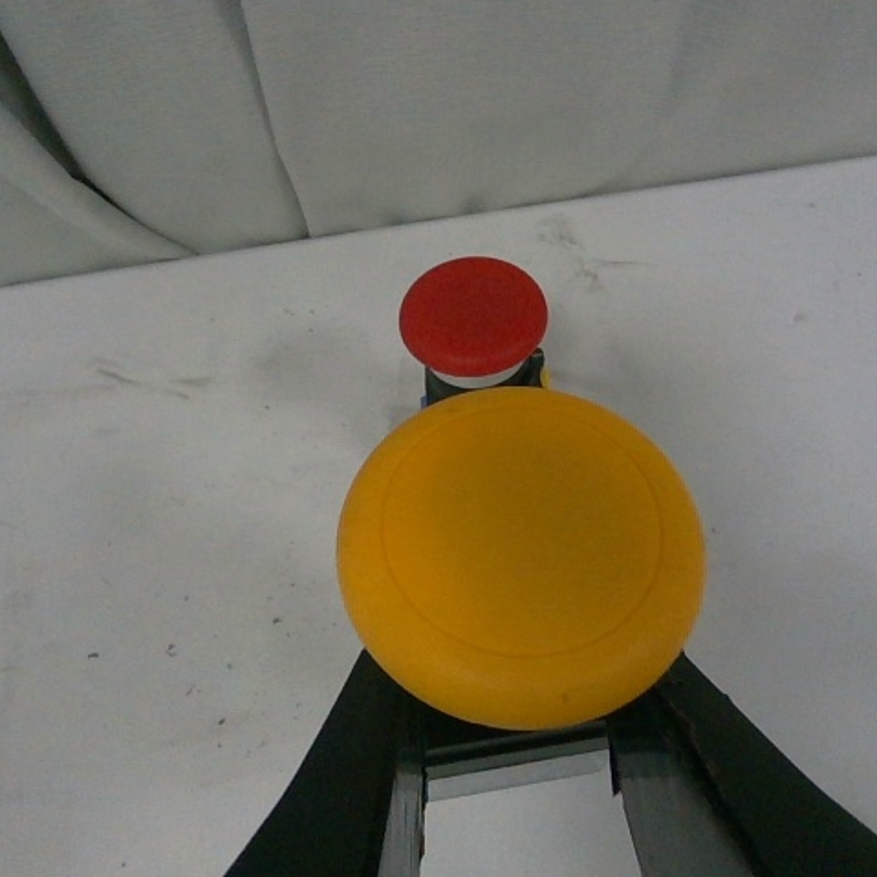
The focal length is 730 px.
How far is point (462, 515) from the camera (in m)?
0.07
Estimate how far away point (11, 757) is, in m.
0.22
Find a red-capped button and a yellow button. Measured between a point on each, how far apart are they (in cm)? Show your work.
Red-capped button: pixel (475, 317), depth: about 18.5 cm
Yellow button: pixel (524, 557), depth: about 7.1 cm
Offset in the image plane: about 4.4 cm
Depth offset = 18.5 - 7.1 = 11.4 cm
Total distance = sqrt(offset in the image plane^2 + depth offset^2) = sqrt(4.4^2 + 11.4^2) = 12.2 cm
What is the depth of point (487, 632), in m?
0.07
